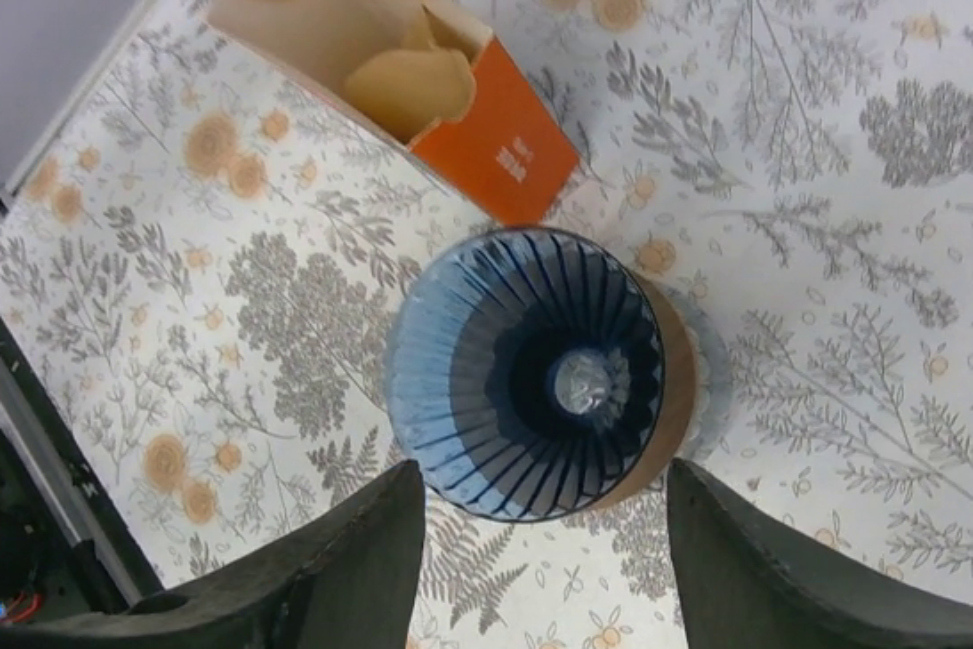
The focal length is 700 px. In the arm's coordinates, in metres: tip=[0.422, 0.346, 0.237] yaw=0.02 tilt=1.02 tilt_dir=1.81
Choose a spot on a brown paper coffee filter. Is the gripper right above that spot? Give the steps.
Brown paper coffee filter: pixel (410, 88)
Spot straight below the gripper: (638, 473)
Gap right in the image ≈ -0.108 m
Gap up in the image ≈ 0.175 m
Image right, in the arm's axes = (cos(yaw), sin(yaw)) = (cos(0.02), sin(0.02)) = (1.000, 0.020)
Image up, in the arm's axes = (-sin(yaw), cos(yaw)) = (-0.020, 1.000)
Move = gap right × image right + gap up × image up = -0.108 × (1.000, 0.020) + 0.175 × (-0.020, 1.000) = (-0.112, 0.173) m
New position = tip + move = (0.422, 0.346) + (-0.112, 0.173) = (0.310, 0.519) m
Length of the move = √((-0.112)² + 0.173²) = 0.206 m
Lined up (within 0.02 m)? 0.206 ≥ 0.02, so no
